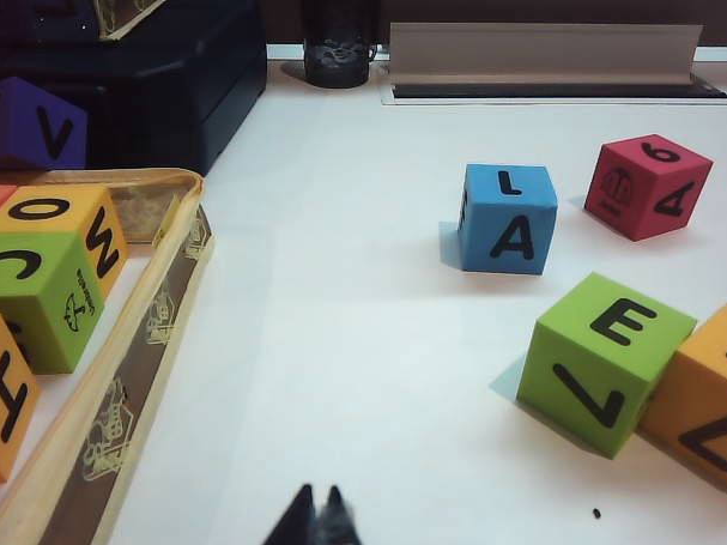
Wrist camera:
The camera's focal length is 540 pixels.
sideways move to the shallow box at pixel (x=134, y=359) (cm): left 9.8
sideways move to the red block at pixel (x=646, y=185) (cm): right 18.4
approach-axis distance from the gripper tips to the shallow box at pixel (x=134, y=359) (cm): 13.2
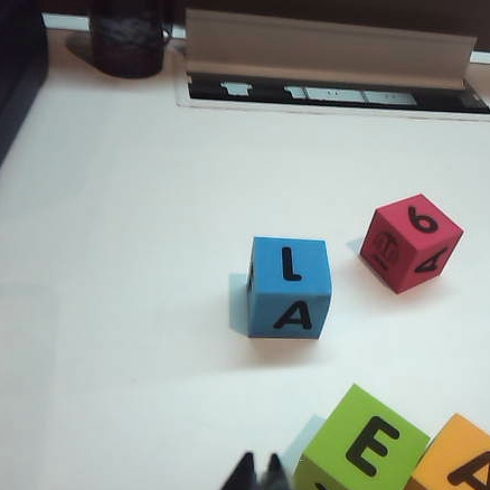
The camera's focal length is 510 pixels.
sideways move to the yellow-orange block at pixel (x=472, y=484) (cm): right 8.9
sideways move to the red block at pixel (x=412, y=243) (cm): right 8.2
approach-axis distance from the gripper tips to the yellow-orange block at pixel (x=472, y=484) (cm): 10.6
